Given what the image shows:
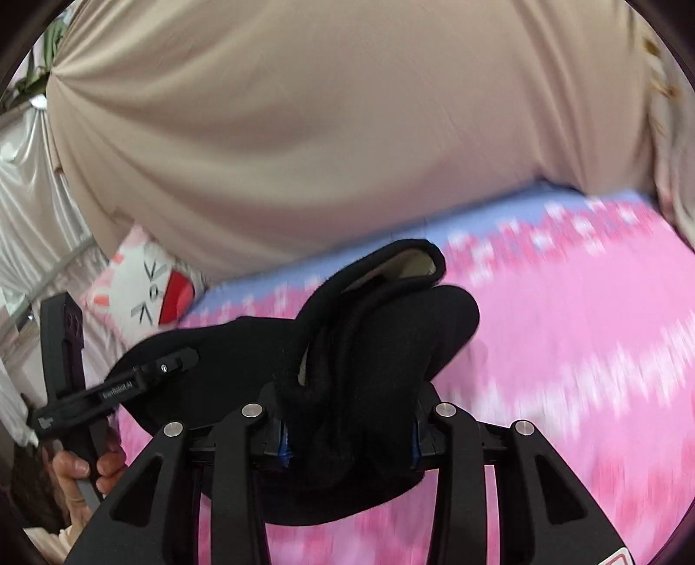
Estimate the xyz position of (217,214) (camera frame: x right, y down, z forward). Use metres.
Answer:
(-0.295, -0.169, 0.532)

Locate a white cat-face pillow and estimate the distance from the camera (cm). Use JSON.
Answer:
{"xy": [143, 291], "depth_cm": 65.3}

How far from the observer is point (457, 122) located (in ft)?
1.030

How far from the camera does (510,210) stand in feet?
1.383

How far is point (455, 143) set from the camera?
1.112ft

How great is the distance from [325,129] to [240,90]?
0.157 meters

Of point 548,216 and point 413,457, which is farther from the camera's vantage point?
point 548,216

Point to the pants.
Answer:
(391,330)

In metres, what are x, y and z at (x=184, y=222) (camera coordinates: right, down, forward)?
(-0.419, -0.173, 0.573)

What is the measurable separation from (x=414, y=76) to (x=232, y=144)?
31.3 cm

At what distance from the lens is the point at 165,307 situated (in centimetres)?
70.1

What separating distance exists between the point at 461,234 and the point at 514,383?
0.308 m

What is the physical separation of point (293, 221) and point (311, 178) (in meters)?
0.118

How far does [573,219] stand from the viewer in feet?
1.085

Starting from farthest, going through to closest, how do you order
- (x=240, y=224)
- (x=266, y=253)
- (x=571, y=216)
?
(x=266, y=253) > (x=240, y=224) > (x=571, y=216)

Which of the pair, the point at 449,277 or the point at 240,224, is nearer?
the point at 449,277

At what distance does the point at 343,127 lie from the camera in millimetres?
342

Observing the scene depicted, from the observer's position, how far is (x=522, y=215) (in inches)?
15.60

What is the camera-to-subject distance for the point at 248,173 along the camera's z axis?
1.371 ft
